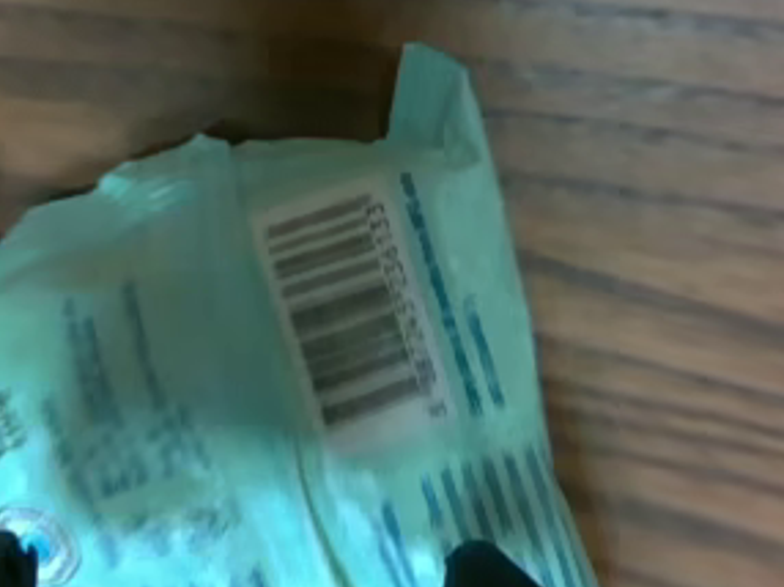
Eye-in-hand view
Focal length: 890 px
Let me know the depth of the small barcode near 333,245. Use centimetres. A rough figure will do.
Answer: 11 centimetres
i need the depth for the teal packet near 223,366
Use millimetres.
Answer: 109 millimetres
